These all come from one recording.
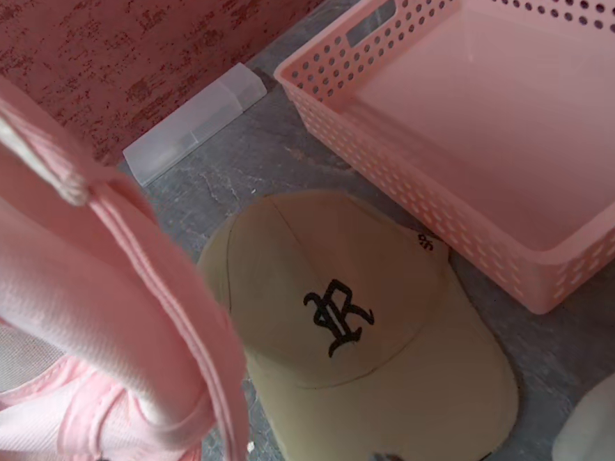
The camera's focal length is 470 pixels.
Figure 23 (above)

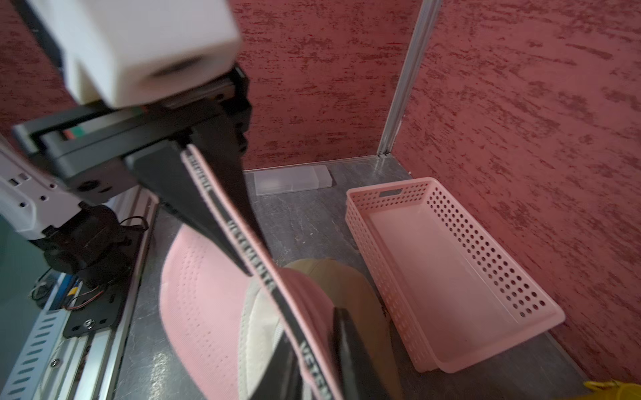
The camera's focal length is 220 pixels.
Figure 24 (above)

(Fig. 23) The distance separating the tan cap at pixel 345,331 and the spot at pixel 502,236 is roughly 11.3 cm.
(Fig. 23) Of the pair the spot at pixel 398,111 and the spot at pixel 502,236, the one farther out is the spot at pixel 398,111.
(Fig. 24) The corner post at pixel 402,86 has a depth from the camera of 69.5 cm.
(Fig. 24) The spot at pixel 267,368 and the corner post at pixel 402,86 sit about 77.8 cm from each other.
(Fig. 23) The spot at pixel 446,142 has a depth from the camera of 47.3 cm.
